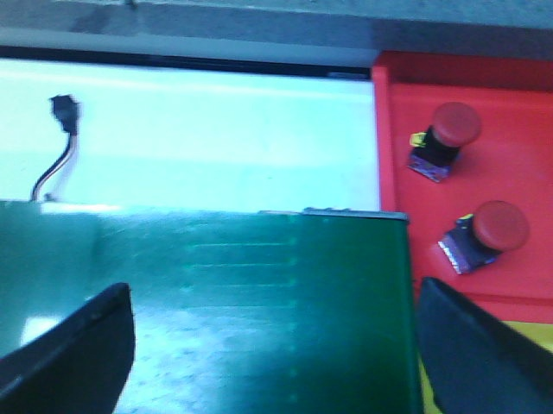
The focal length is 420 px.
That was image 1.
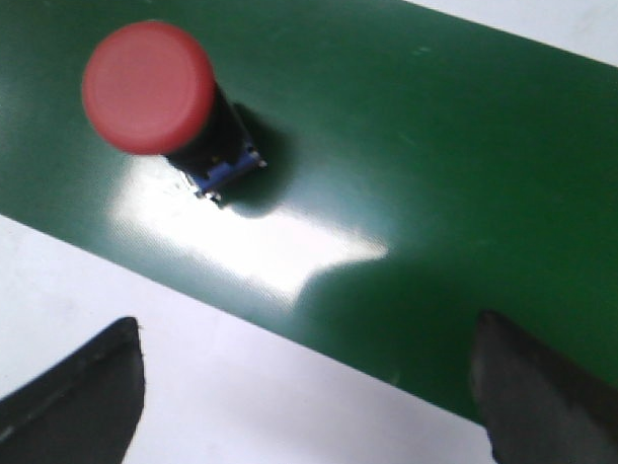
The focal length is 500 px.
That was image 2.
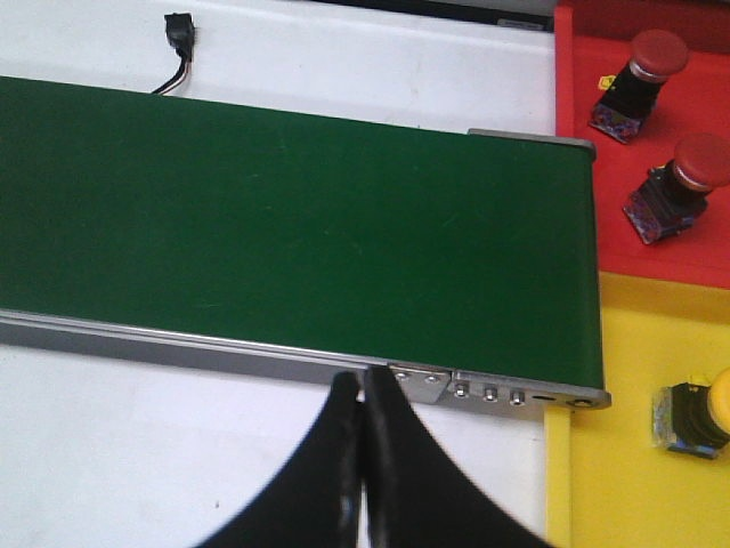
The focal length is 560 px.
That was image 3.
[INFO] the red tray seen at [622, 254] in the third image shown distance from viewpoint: 38.8cm
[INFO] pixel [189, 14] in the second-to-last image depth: 21.9cm
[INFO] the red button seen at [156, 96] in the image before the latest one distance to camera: 13.1cm
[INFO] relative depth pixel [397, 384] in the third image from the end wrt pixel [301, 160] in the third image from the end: -13.5cm
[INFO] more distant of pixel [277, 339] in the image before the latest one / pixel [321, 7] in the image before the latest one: pixel [277, 339] in the image before the latest one
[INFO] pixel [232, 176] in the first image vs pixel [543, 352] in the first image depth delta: 32.4cm
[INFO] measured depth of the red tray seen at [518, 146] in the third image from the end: 42.0cm
